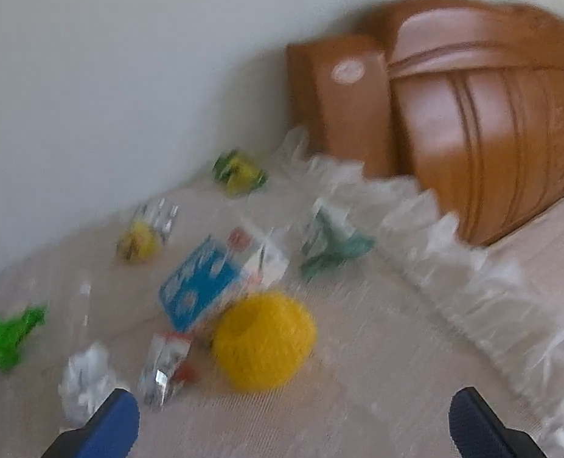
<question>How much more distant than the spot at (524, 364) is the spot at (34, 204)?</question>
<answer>0.268 metres</answer>
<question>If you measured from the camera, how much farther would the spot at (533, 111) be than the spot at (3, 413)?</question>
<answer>0.447 metres</answer>
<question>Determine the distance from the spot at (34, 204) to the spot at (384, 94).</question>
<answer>0.586 metres</answer>
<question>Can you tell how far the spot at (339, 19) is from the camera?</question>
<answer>0.588 metres</answer>
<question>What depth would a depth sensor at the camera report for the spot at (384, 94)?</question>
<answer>0.572 metres</answer>
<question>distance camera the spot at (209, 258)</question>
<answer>0.317 metres</answer>
